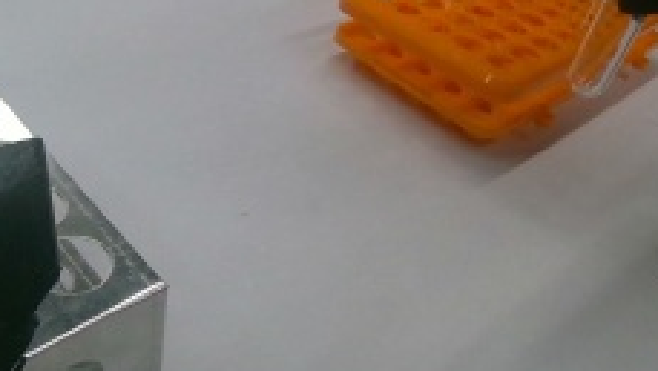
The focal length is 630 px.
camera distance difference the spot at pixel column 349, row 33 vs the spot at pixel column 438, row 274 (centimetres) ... 10.9
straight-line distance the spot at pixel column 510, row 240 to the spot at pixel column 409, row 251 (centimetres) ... 5.3
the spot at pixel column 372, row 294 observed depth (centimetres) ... 25.9
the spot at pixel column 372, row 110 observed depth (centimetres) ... 36.1
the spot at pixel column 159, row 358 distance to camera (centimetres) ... 17.2
